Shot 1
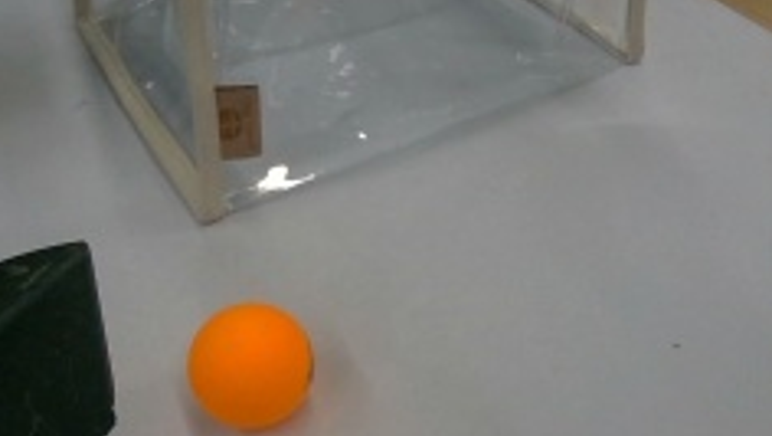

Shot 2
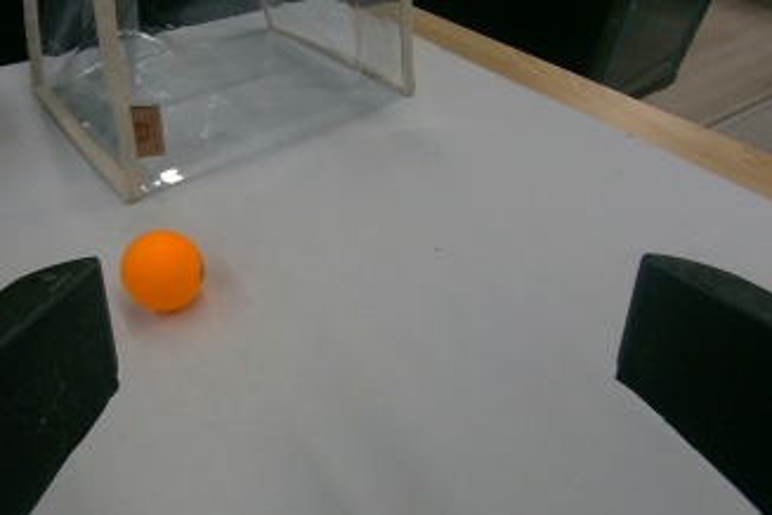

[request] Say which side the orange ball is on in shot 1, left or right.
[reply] left
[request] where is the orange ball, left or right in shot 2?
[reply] left
